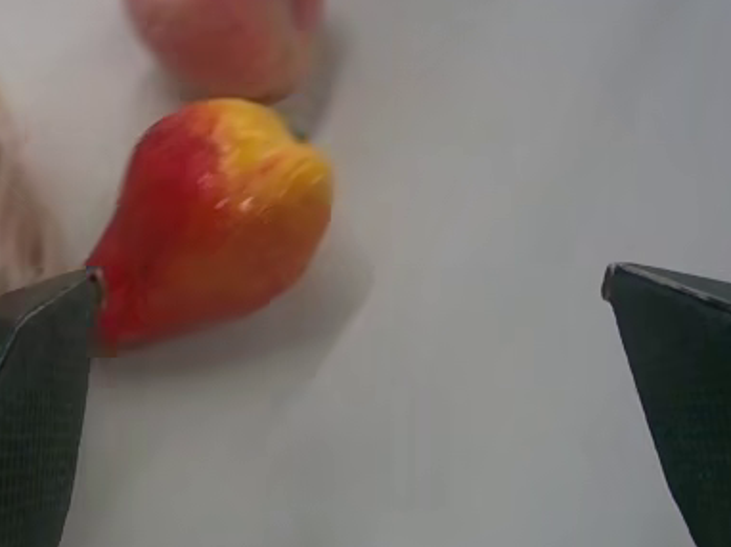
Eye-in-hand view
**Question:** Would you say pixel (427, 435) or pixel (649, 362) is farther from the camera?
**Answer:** pixel (427, 435)

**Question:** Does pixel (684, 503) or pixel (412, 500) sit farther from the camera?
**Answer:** pixel (412, 500)

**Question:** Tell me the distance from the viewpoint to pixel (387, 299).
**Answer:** approx. 20.2 centimeters

